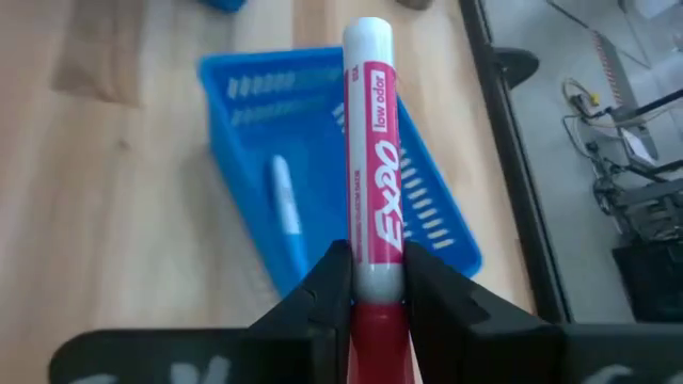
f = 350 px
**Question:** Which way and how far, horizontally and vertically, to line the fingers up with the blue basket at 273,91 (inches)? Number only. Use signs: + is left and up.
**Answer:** (2.0, 1.6)

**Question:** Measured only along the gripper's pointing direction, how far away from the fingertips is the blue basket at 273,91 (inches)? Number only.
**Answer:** 4.5

